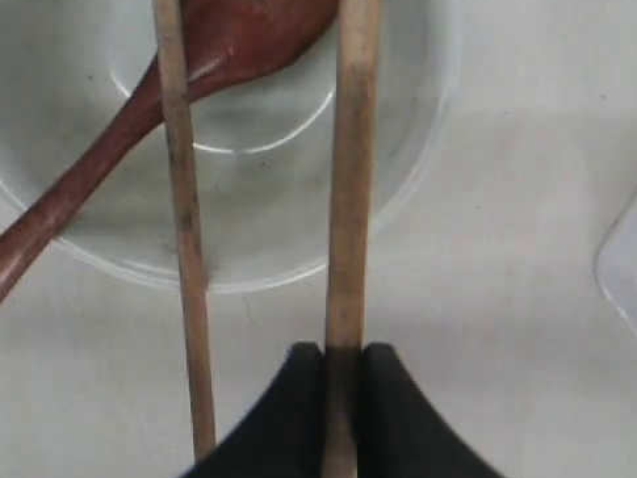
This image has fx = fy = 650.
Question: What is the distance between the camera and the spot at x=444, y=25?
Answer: Measured from the camera, the spot at x=444, y=25 is 154 mm away.

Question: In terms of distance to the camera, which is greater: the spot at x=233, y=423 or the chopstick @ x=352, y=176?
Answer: Of the spot at x=233, y=423 and the chopstick @ x=352, y=176, the one farther from the camera is the spot at x=233, y=423.

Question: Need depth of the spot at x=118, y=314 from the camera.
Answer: Seen from the camera, the spot at x=118, y=314 lies at a depth of 234 mm.

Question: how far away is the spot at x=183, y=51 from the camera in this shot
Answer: The distance between the camera and the spot at x=183, y=51 comes out to 163 mm.

